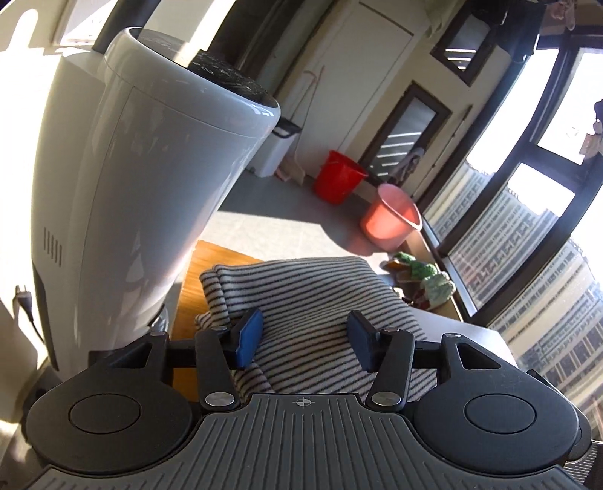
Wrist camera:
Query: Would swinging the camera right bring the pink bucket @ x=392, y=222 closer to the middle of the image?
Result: yes
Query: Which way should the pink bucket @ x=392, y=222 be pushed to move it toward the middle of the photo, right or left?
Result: left
